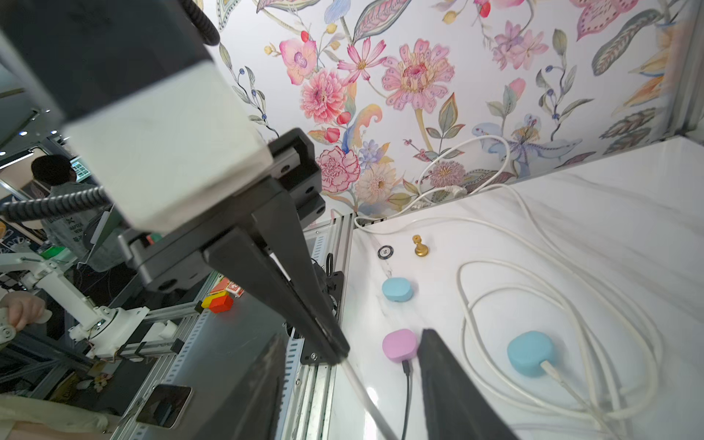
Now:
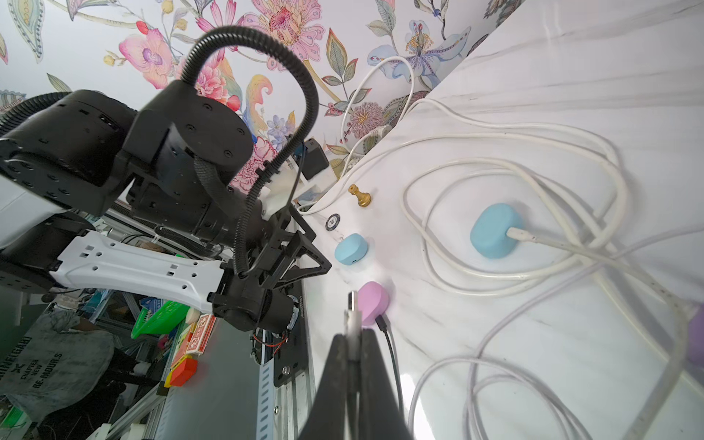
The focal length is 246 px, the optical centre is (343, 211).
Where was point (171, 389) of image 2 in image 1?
[205, 311]
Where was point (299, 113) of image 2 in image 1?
[393, 146]
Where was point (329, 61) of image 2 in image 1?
[439, 117]
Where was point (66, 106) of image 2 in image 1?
moved
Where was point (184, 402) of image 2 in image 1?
[214, 326]
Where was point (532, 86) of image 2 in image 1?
[615, 241]
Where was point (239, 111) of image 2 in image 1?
[345, 125]
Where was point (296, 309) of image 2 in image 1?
[334, 311]
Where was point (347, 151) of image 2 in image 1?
[418, 192]
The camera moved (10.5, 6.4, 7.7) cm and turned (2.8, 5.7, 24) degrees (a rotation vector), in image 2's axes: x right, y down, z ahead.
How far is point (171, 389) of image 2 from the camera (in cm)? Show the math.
In image 1: (205, 311)
Lens distortion: small, but non-square pixels can throw off triangulation
Estimated depth ≈ 63.5 cm
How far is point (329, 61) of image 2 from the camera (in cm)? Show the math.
In image 1: (439, 117)
Lens distortion: small, but non-square pixels can throw off triangulation
Estimated depth ≈ 54.7 cm
